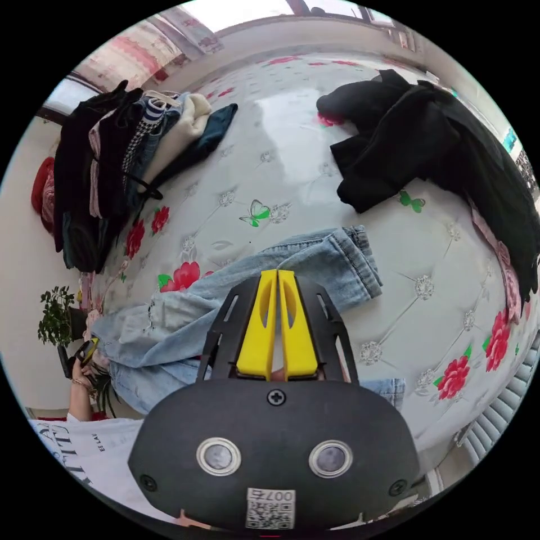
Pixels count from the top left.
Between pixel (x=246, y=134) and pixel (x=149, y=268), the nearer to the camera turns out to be pixel (x=246, y=134).
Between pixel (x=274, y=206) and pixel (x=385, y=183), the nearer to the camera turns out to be pixel (x=385, y=183).
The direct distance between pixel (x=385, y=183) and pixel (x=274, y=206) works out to 17.3 cm.
